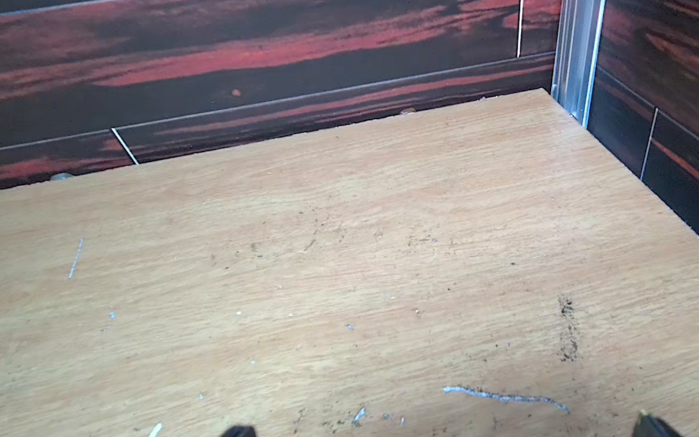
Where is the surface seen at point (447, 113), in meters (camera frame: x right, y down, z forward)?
(0.114, -0.112, 0.437)

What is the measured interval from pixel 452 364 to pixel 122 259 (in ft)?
0.905

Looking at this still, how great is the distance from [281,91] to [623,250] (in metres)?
0.362

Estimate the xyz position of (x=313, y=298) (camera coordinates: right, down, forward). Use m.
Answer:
(-0.020, 0.050, 0.278)

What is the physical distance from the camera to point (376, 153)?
40.3 cm

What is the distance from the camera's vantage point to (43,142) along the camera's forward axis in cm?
49.1

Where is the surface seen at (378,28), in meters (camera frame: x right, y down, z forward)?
(0.033, -0.181, 0.406)

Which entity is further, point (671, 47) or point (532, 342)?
point (671, 47)

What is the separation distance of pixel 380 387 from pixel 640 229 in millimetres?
211

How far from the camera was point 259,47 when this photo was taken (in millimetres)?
423

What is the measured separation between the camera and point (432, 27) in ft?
1.325

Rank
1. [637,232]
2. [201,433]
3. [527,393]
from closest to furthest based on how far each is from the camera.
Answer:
[527,393]
[201,433]
[637,232]

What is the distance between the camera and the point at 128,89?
453mm

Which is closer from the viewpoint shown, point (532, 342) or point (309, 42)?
point (532, 342)

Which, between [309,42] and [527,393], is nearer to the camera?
[527,393]

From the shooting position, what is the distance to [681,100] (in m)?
0.278

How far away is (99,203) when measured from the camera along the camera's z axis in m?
0.435

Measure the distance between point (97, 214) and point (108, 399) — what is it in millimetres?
209

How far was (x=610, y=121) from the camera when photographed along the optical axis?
0.373 metres

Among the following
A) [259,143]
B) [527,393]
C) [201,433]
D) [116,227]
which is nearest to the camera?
[527,393]

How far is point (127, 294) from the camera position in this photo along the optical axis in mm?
327

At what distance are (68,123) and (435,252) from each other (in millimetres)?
410

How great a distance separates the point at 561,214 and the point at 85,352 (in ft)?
1.099
